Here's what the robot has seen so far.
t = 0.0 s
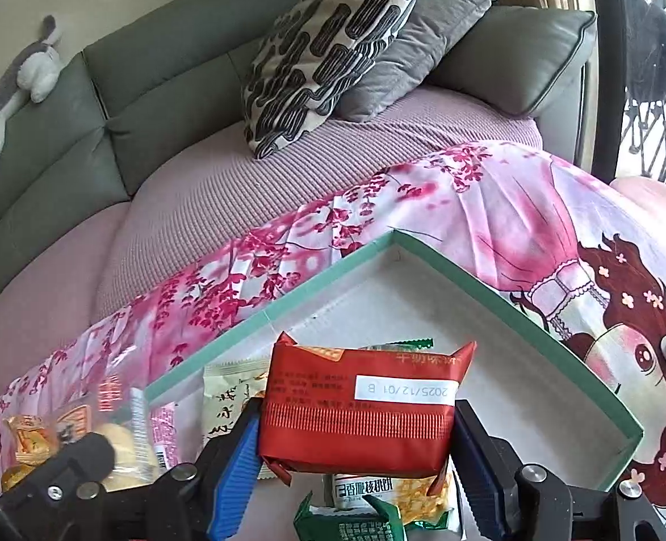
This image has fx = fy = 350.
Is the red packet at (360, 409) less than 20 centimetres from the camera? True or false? true
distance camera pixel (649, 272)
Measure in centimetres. 20.0 centimetres, roughly.
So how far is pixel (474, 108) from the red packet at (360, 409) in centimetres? ~56.1 centimetres
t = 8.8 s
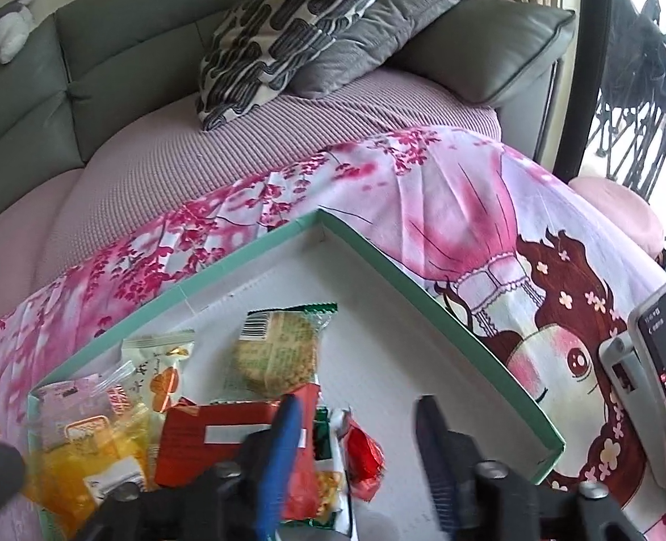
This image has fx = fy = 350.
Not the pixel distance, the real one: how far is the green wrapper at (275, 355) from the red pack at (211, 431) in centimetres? Around 6.4 centimetres.
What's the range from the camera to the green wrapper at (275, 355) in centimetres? Depth: 19.0 centimetres.
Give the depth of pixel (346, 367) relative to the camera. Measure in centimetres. The camera is 20.3 centimetres from pixel (346, 367).
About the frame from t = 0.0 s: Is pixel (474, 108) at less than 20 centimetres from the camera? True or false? false
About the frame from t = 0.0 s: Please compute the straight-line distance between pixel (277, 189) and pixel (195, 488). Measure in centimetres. roughly 41.7 centimetres
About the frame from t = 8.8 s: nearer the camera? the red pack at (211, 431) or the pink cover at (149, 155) The red pack is nearer the lens.
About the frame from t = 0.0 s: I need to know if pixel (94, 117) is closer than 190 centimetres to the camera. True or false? true
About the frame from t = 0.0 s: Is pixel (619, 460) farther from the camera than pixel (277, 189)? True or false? false
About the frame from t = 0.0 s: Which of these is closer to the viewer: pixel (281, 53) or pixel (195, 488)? The closer one is pixel (195, 488).
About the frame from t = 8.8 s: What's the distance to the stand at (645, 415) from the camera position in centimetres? Somewhere near 14.0 centimetres.
